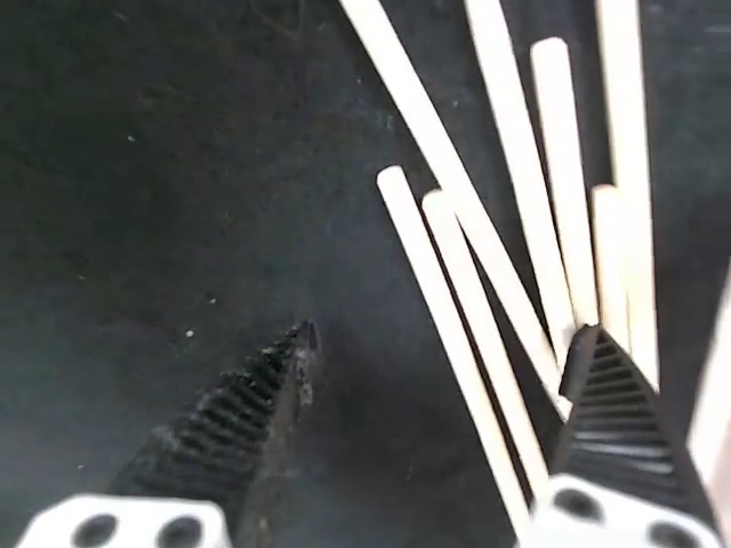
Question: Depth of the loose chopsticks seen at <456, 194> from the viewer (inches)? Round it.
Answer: Its depth is about 4 inches.

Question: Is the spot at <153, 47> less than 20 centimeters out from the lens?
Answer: yes

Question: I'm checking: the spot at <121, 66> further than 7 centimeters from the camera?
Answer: yes

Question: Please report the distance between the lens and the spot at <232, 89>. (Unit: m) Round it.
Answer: The camera is 0.11 meters from the spot at <232, 89>.

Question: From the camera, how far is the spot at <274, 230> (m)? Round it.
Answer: About 0.12 meters.

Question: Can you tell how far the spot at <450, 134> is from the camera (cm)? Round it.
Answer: Its depth is about 11 centimeters.

